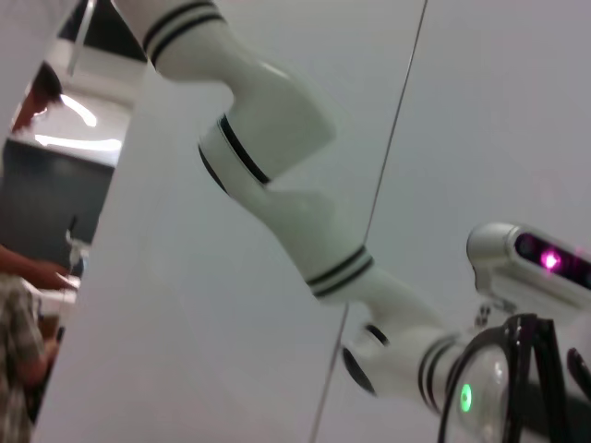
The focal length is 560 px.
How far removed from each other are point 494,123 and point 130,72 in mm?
2011

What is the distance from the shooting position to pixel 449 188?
0.80m

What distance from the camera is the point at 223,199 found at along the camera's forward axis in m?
0.78

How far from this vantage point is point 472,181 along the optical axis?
80.0 cm

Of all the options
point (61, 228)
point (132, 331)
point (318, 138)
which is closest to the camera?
point (318, 138)

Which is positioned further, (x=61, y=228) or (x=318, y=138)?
(x=61, y=228)

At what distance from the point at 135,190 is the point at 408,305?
464mm

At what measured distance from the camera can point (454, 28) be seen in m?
0.83

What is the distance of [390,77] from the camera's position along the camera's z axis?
816mm

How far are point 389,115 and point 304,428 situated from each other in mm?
449

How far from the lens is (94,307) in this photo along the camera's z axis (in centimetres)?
75.4

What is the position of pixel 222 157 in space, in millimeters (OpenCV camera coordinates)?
(-60, -50, 423)

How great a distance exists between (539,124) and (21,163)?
190.6 centimetres

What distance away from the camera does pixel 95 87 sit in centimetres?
243.9

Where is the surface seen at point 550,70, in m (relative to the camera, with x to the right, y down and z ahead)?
(0.365, -0.224, 0.828)

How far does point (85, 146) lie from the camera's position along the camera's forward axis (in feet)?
7.73

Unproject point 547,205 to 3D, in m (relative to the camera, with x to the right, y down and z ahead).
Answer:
(0.348, -0.025, 0.800)

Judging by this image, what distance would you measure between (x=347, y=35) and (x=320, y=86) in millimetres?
87

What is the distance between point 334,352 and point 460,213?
0.26 metres

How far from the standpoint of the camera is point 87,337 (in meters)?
0.75

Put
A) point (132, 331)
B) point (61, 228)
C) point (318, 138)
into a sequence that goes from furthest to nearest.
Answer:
point (61, 228) → point (132, 331) → point (318, 138)

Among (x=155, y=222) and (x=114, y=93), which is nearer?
(x=155, y=222)
